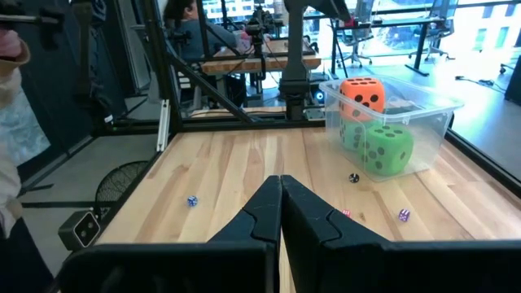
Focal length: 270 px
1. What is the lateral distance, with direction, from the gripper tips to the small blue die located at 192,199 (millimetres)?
137 mm left.
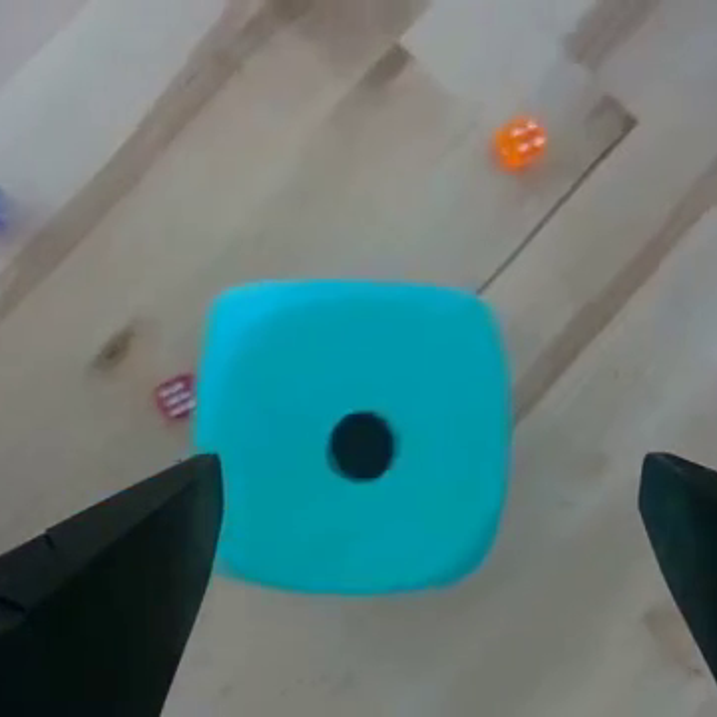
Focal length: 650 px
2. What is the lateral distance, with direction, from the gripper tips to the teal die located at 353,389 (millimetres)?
16 mm left.
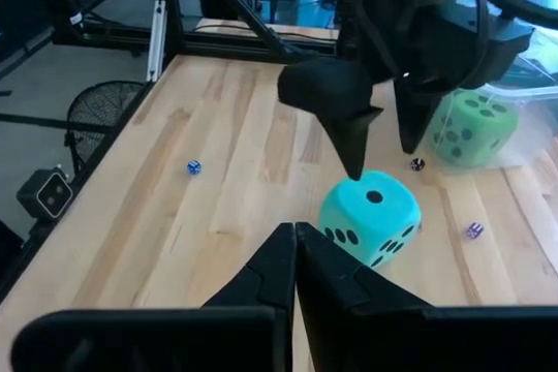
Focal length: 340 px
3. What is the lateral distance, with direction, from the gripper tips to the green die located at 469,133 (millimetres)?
253 mm right.
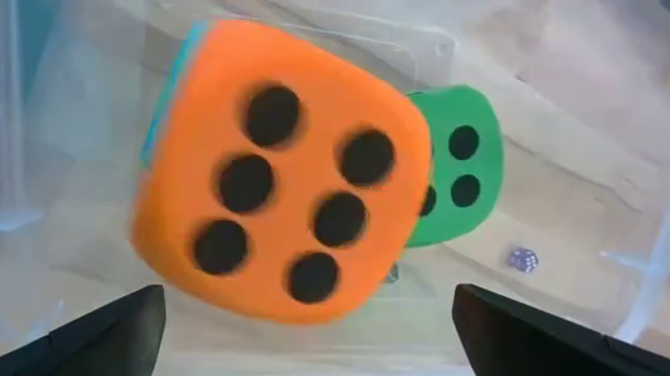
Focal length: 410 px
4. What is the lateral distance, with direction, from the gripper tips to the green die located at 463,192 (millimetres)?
88 mm right.
